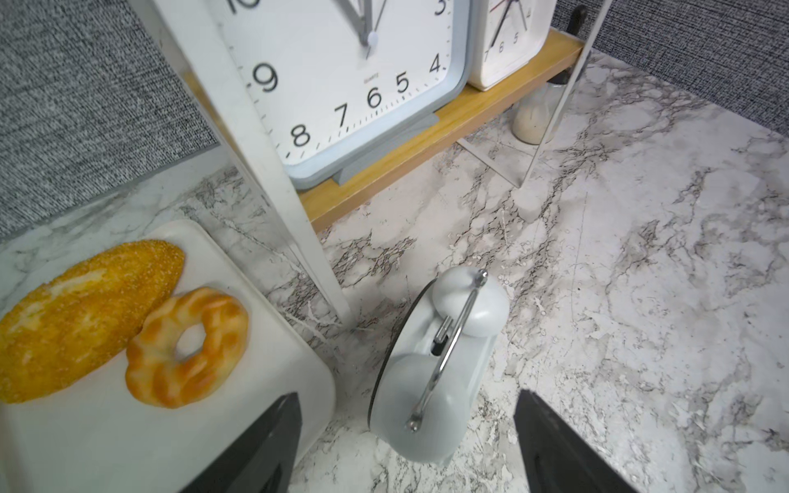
how far is the small white square clock located at (513, 29) off the gripper centerline, left or right?
75mm right
Robot, how far forward along the gripper's axis is the white tray located at (83, 440) from your fingertips?
75mm
Hand frame: the white tray located at (83, 440)'s up/down offset from the tool axis?
145mm down
Tell me the sideways offset of the white tray located at (83, 440) relative to the end effector.
265mm left
Camera distance of the small white square clock located at (513, 29)?
188mm
